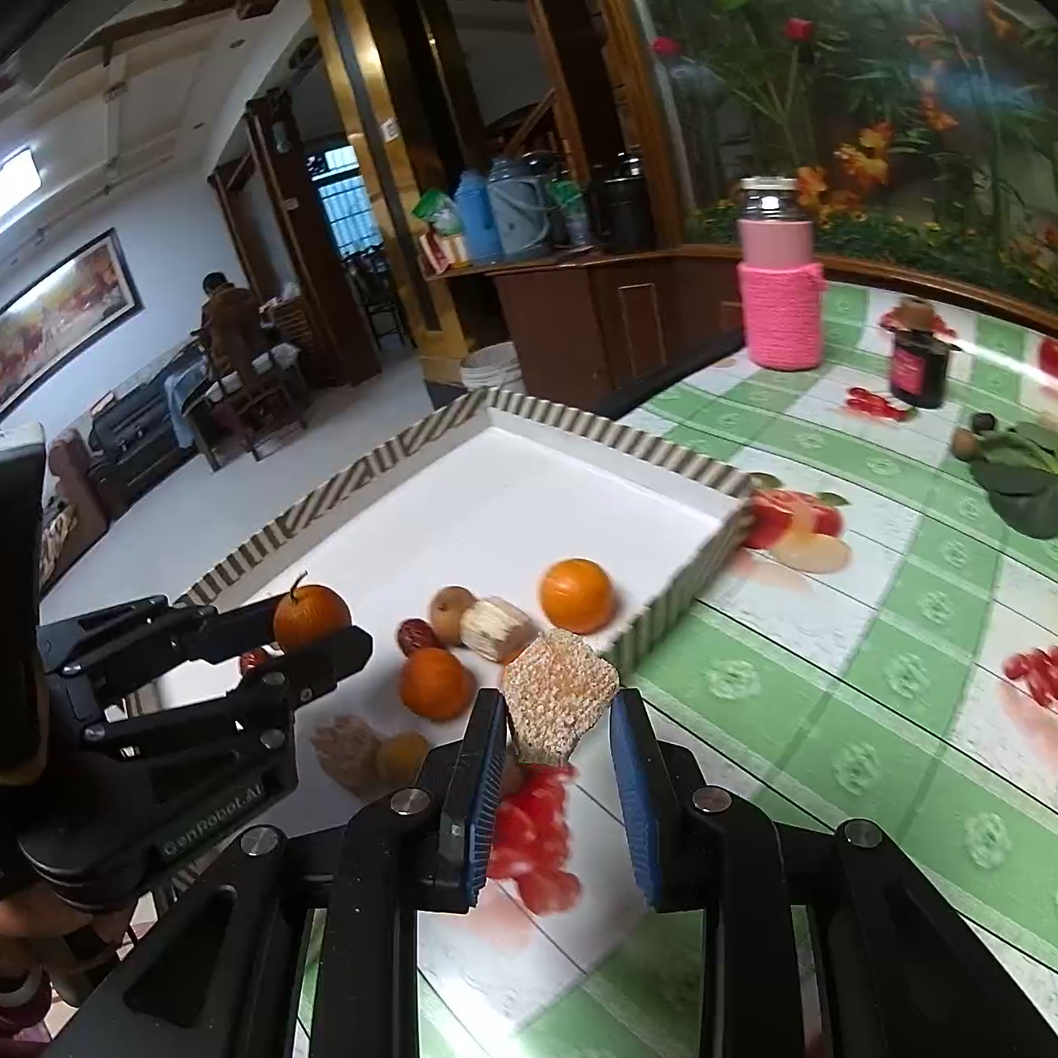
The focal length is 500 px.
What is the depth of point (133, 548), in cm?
245.6
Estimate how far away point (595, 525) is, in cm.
28.4
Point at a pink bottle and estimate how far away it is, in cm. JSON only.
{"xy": [781, 281], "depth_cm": 34.4}
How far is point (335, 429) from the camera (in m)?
2.698
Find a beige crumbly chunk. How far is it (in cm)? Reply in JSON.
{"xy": [560, 684], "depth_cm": 11.8}
